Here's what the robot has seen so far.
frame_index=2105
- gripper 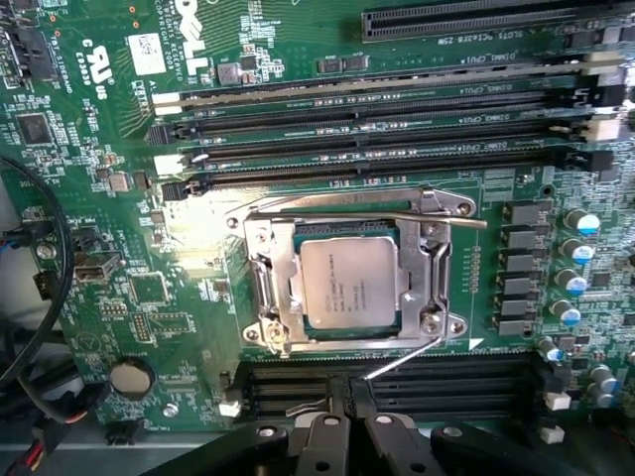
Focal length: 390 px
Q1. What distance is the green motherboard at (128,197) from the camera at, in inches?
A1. Seen from the camera, the green motherboard at (128,197) lies at a depth of 6.5 inches.

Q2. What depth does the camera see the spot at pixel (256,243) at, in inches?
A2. In camera coordinates, the spot at pixel (256,243) has a depth of 6.5 inches.

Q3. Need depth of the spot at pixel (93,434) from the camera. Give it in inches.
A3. The camera is separated from the spot at pixel (93,434) by 8.5 inches.

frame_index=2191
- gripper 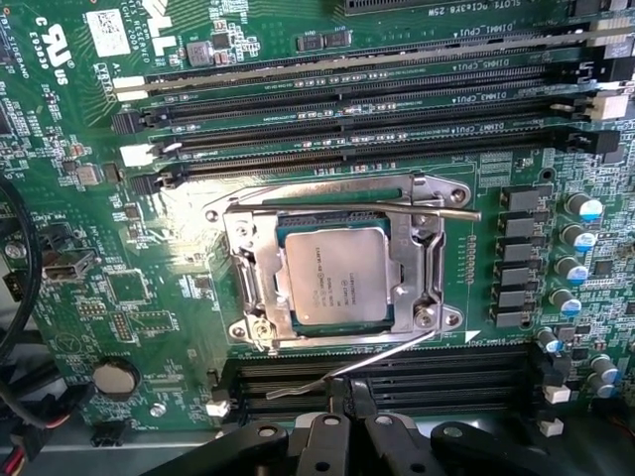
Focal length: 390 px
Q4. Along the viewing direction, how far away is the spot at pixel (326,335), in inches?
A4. The range from the camera to the spot at pixel (326,335) is 6.9 inches.

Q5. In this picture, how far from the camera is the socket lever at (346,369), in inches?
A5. The camera's distance to the socket lever at (346,369) comes out to 7.1 inches.

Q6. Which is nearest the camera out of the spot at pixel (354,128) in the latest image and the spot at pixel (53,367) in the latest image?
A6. Of the spot at pixel (53,367) in the latest image and the spot at pixel (354,128) in the latest image, the one nearer the lens is the spot at pixel (354,128) in the latest image.

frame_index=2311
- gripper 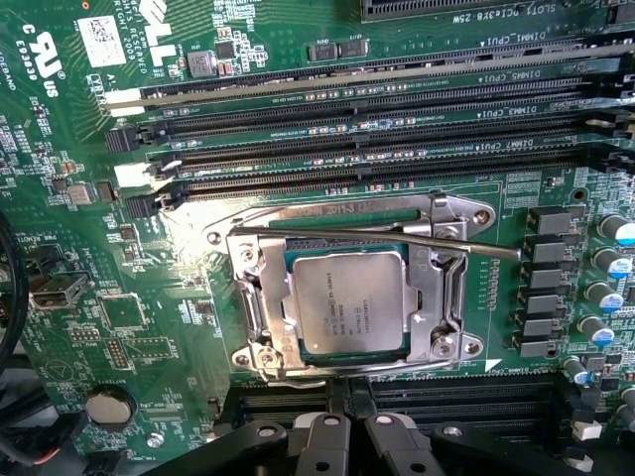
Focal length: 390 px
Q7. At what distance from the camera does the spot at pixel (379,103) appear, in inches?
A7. Along the camera's viewing axis, the spot at pixel (379,103) is 4.7 inches out.

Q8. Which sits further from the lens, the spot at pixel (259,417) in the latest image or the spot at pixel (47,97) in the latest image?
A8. Seen from the camera, of the spot at pixel (47,97) in the latest image and the spot at pixel (259,417) in the latest image the further one is the spot at pixel (259,417) in the latest image.

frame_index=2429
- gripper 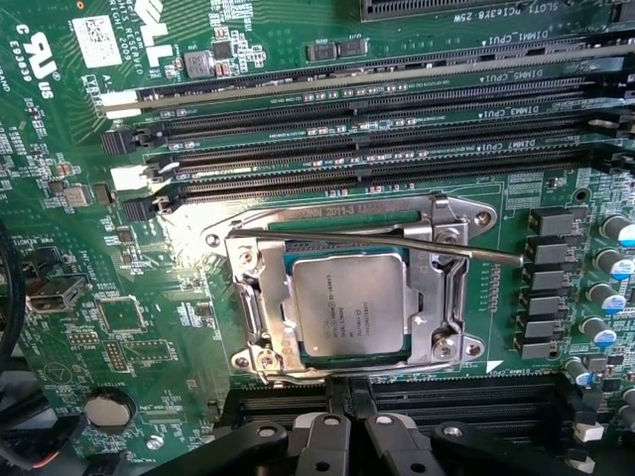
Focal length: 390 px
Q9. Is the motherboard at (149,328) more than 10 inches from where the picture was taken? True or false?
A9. false

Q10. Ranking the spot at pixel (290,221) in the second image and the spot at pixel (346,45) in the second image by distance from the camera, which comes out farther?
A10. When the spot at pixel (290,221) in the second image and the spot at pixel (346,45) in the second image are compared by camera distance, the farther is the spot at pixel (290,221) in the second image.

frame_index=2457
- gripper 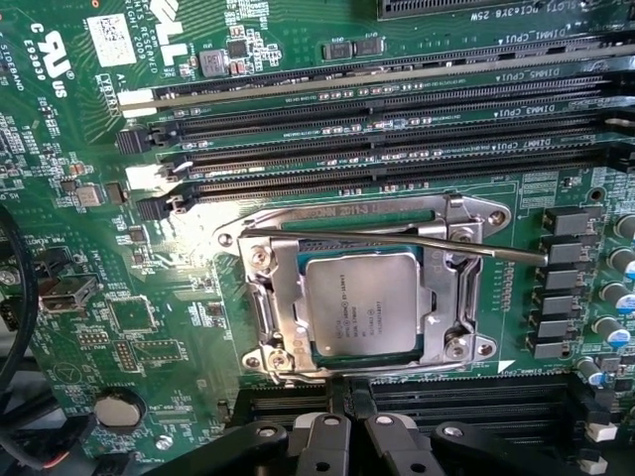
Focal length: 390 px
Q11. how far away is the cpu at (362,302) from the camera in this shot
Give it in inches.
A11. Seen from the camera, the cpu at (362,302) lies at a depth of 5.6 inches.

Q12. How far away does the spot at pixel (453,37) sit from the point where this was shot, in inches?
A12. The spot at pixel (453,37) sits 4.4 inches from the camera.

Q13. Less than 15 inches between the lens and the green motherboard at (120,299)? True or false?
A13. true

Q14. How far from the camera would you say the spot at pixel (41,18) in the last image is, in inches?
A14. The camera sees the spot at pixel (41,18) in the last image at a depth of 4.5 inches.

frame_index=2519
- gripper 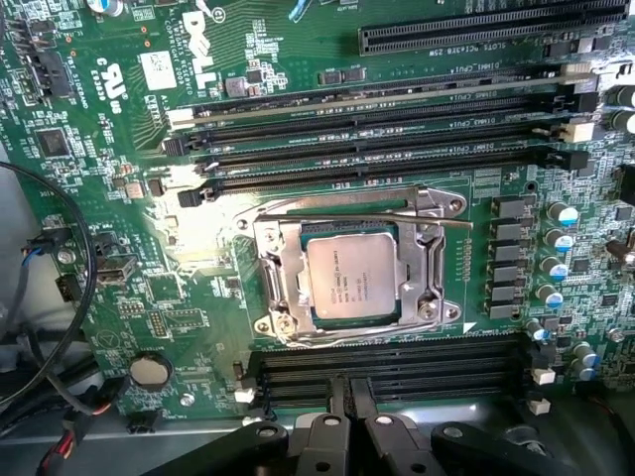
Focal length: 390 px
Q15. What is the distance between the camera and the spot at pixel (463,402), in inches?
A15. The spot at pixel (463,402) is at a depth of 8.7 inches.

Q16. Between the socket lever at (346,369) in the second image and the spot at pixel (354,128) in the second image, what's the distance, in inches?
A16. The socket lever at (346,369) in the second image and the spot at pixel (354,128) in the second image sit about 4.3 inches from each other.

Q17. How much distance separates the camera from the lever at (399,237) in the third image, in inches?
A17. Relative to the camera, the lever at (399,237) in the third image sits at a depth of 5.3 inches.

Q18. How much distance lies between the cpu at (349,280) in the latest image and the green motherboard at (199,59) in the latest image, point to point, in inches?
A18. The distance from the cpu at (349,280) in the latest image to the green motherboard at (199,59) in the latest image is 4.4 inches.

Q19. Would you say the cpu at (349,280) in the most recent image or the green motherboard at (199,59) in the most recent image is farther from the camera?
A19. Of the cpu at (349,280) in the most recent image and the green motherboard at (199,59) in the most recent image, the one sitting further away is the cpu.

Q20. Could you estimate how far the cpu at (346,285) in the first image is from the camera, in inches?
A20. Seen from the camera, the cpu at (346,285) in the first image lies at a depth of 6.5 inches.

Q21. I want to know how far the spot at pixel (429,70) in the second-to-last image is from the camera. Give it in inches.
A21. The estimated depth of the spot at pixel (429,70) in the second-to-last image from the camera is 4.5 inches.

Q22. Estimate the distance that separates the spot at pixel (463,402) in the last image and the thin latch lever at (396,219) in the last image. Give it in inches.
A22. The actual distance between the spot at pixel (463,402) in the last image and the thin latch lever at (396,219) in the last image is close to 4.9 inches.

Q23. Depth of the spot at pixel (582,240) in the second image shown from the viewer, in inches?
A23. The range from the camera to the spot at pixel (582,240) in the second image shown is 5.6 inches.

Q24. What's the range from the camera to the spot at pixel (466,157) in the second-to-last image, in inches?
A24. The z-distance from the camera to the spot at pixel (466,157) in the second-to-last image is 4.9 inches.

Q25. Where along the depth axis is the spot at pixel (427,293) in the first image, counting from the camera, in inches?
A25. The spot at pixel (427,293) in the first image is at a depth of 6.6 inches.

